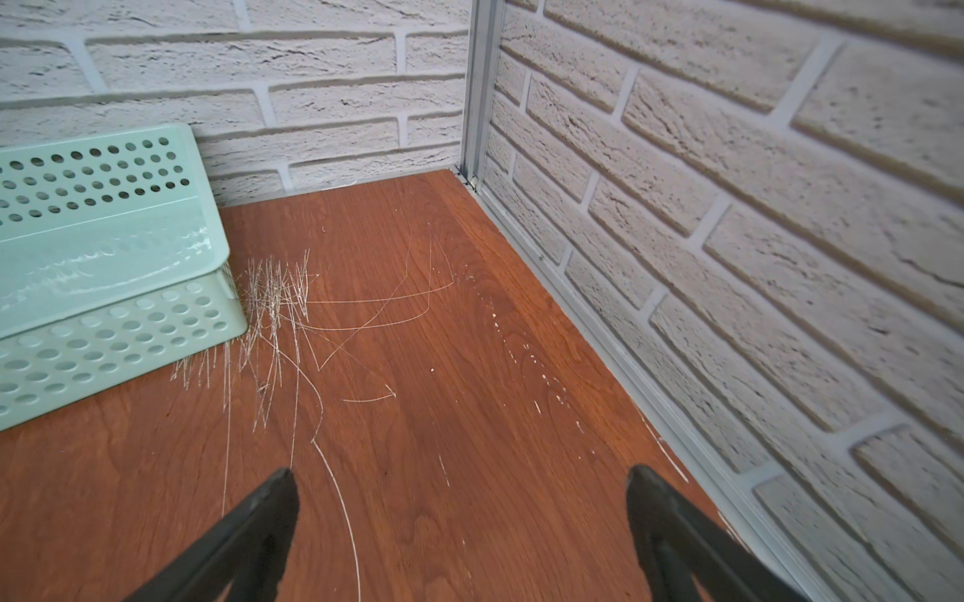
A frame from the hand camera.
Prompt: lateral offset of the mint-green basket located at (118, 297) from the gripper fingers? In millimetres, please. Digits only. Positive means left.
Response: 233

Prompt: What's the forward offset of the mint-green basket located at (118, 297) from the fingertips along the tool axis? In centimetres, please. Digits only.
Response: 13.5

